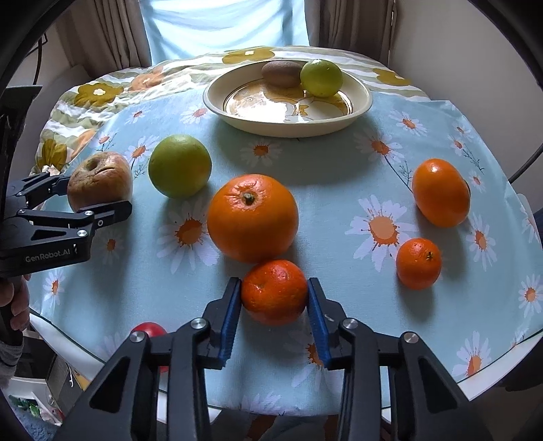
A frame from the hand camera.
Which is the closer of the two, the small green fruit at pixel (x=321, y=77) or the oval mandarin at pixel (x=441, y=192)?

the oval mandarin

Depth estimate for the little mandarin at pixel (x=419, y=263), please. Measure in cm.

about 10.7 centimeters

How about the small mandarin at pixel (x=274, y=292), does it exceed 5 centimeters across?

no

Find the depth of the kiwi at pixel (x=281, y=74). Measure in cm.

about 21.6 centimeters

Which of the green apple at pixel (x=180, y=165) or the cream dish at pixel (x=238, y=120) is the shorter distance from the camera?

the green apple

